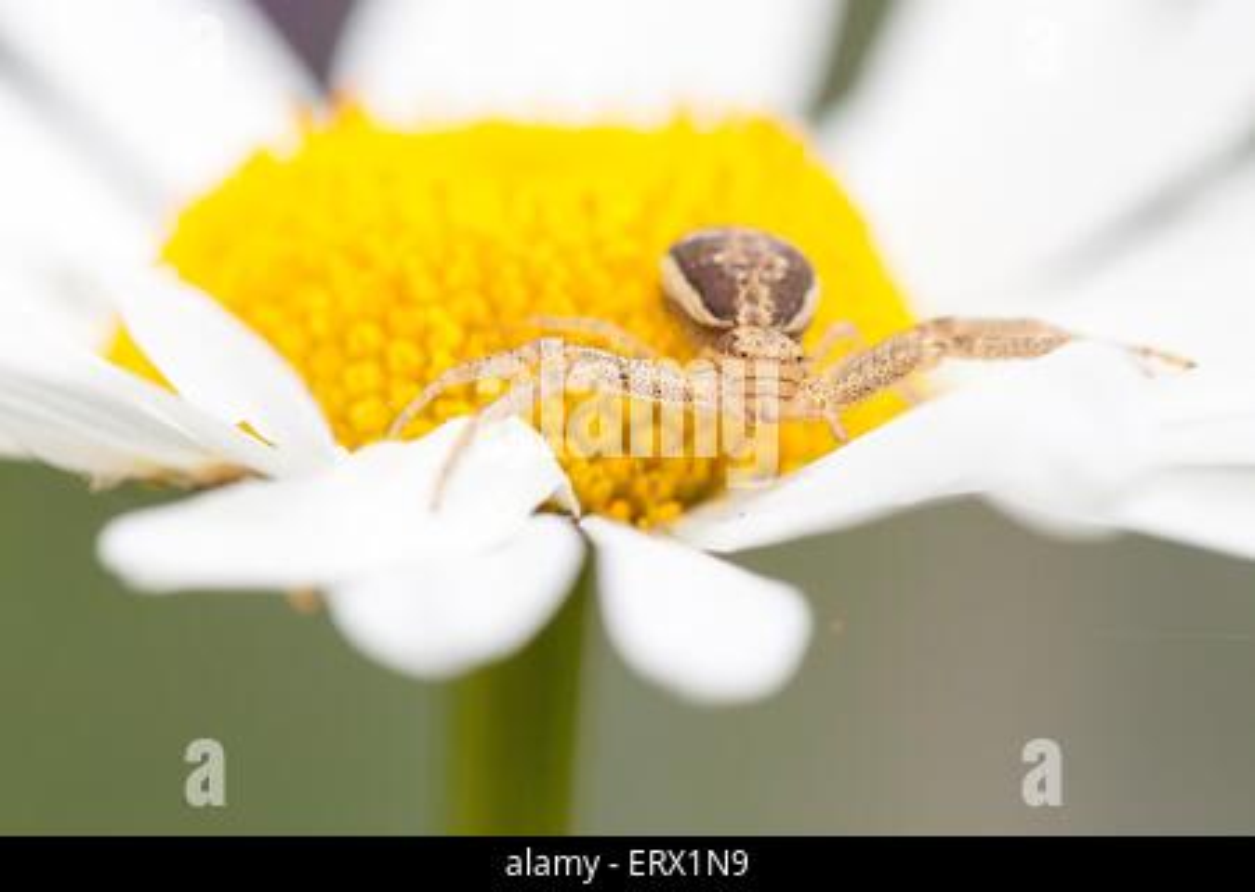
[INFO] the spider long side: 0.02 meters.
